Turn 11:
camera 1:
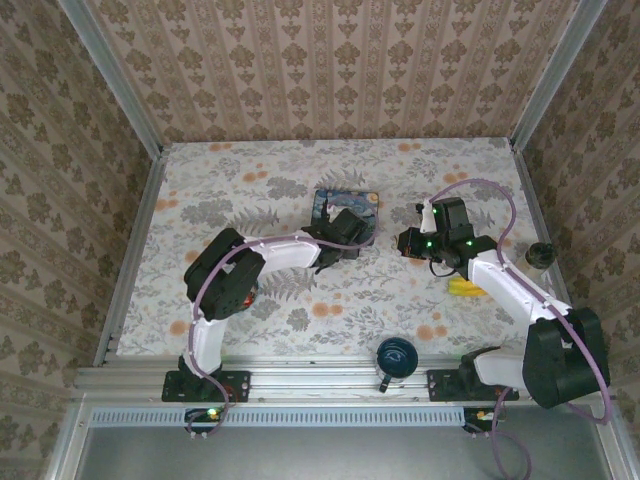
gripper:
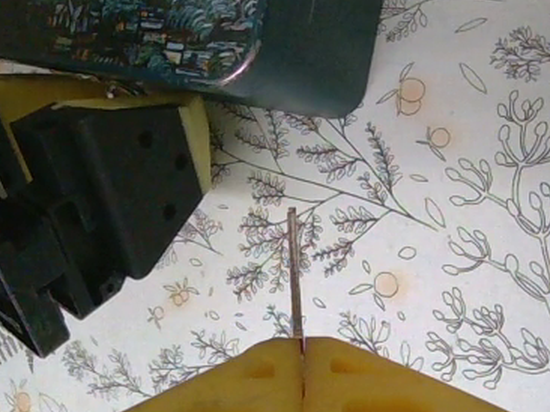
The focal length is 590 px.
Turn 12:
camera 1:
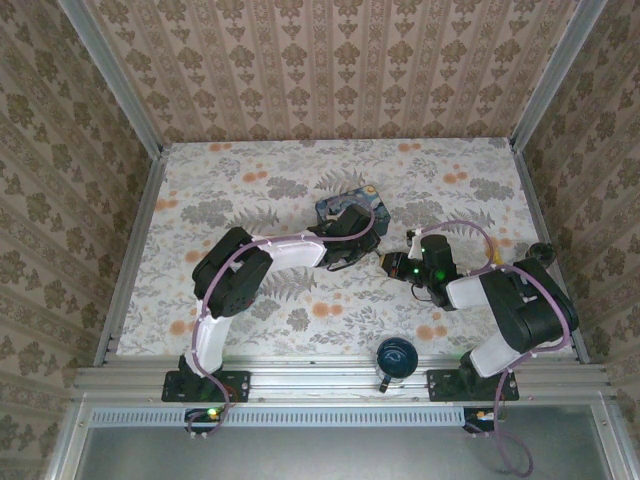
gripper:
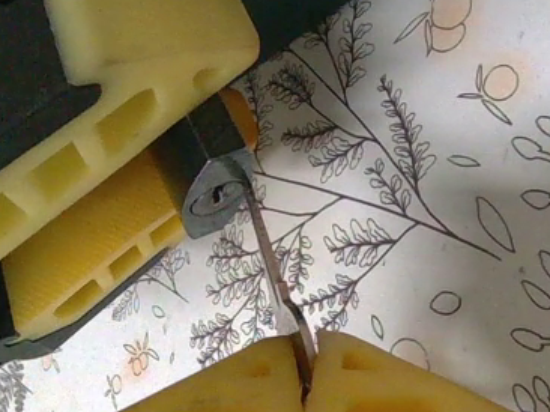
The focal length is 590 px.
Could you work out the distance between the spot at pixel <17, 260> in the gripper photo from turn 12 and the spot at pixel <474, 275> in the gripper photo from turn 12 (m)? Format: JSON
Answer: {"estimate_m": 0.083}
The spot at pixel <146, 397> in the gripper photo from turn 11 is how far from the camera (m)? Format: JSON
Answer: {"estimate_m": 0.269}
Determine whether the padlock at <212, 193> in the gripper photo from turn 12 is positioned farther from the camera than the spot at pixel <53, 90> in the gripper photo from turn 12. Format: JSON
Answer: {"estimate": true}
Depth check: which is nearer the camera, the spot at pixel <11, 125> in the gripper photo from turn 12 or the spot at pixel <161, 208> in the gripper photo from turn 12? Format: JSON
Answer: {"estimate": "spot at pixel <11, 125> in the gripper photo from turn 12"}
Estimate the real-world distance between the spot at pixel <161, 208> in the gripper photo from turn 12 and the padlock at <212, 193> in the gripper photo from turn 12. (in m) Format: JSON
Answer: {"estimate_m": 0.017}
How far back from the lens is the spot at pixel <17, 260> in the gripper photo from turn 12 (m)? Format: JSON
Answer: {"estimate_m": 0.111}
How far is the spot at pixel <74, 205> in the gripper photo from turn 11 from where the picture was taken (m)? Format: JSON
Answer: {"estimate_m": 0.178}
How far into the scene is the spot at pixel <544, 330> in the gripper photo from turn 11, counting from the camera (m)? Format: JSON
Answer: {"estimate_m": 0.182}
